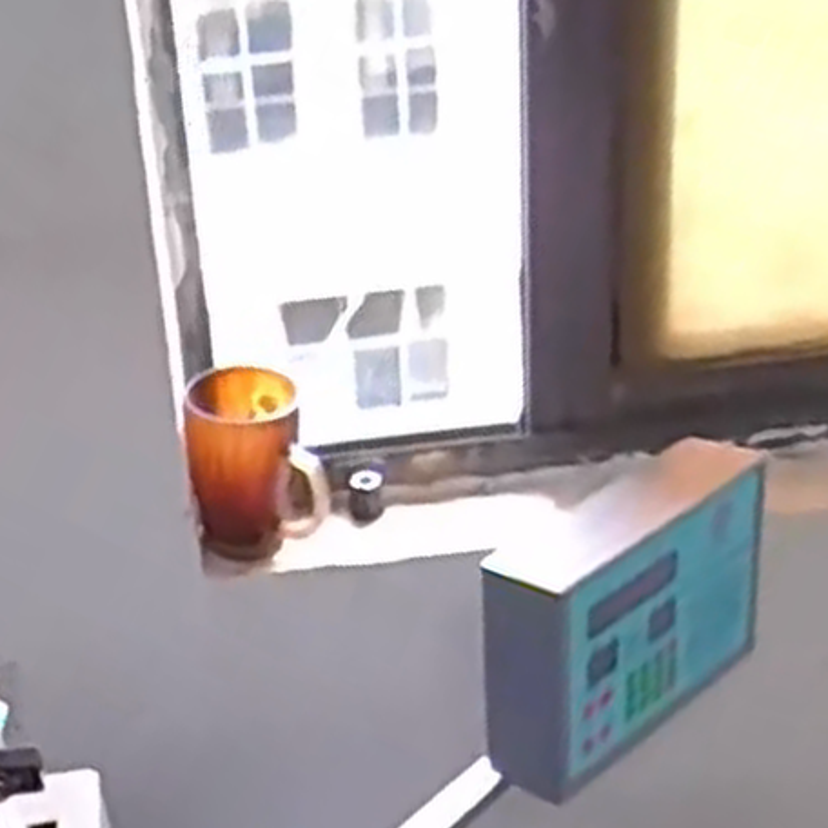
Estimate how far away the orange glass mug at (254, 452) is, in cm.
101.4
